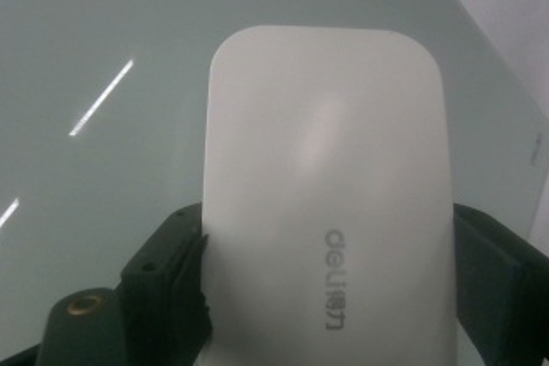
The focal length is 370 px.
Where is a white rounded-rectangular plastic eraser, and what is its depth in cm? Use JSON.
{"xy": [330, 267], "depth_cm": 8.1}
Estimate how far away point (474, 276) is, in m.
0.079
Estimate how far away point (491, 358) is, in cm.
7.2
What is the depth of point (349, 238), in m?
0.082
